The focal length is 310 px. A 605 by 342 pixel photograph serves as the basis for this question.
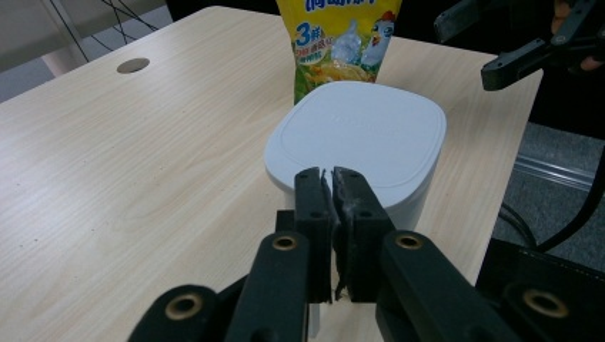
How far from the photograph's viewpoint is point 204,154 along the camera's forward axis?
1.044ft

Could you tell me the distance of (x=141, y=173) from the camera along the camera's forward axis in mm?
305

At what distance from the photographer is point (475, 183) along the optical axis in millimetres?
268

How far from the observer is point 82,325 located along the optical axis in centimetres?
20.6

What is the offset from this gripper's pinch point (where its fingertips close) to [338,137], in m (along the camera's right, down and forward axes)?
(0.007, -0.023, 0.033)

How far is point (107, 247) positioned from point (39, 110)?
0.28 metres

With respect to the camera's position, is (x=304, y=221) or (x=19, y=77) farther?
(x=19, y=77)

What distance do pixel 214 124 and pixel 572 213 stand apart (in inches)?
46.64

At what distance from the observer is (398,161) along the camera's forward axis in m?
0.13

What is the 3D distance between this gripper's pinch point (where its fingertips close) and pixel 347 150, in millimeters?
30

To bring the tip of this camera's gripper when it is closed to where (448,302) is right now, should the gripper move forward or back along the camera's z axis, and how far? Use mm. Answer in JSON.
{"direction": "back", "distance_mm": 60}

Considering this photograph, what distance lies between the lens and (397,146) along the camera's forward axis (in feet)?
0.44

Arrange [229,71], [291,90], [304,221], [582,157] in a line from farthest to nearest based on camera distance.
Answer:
[582,157]
[229,71]
[291,90]
[304,221]

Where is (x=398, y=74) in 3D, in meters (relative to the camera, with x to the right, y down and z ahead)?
(0.126, -0.126, 0.404)

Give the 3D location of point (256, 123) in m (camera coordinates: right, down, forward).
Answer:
(-0.053, -0.054, 0.350)

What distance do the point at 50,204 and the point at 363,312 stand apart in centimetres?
29.2

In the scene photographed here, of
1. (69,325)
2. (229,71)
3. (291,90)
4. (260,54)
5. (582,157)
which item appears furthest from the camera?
(582,157)

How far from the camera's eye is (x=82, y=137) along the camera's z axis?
0.35m

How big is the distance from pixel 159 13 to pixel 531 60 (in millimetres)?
1766

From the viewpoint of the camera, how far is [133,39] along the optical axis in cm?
151.9

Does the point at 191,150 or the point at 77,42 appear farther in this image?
the point at 77,42

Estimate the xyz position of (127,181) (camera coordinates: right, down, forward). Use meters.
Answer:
(-0.169, 0.010, 0.298)

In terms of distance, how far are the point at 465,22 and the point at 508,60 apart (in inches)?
3.62

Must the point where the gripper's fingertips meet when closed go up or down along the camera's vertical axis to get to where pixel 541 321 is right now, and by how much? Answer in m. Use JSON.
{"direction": "down", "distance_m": 0.018}

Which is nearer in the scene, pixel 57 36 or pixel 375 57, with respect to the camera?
pixel 375 57

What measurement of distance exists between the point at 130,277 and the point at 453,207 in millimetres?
256

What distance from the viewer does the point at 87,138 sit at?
13.79 inches
